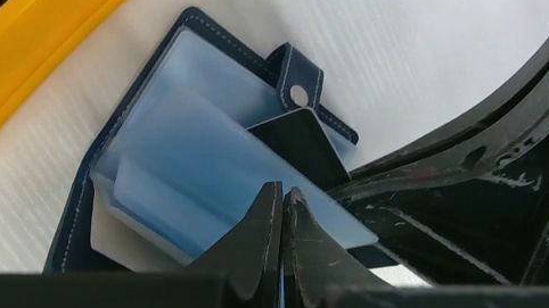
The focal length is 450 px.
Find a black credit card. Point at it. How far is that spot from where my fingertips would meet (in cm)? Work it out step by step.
Where the fingertips would meet: pixel (280, 199), depth ≈ 14.9 cm
Black credit card: pixel (296, 135), depth ≈ 17.0 cm
Ahead = object depth - fingertip depth = 17.0 - 14.9 = 2.1 cm
Right of the fingertips ≈ 0.6 cm
Down from the fingertips ≈ -2.1 cm
Straight-line distance = sqrt(ahead^2 + right^2 + down^2) = sqrt(2.1^2 + 0.6^2 + (-2.1)^2) = 3.0 cm
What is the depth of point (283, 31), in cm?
21.2
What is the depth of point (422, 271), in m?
0.164
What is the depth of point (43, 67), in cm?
14.2
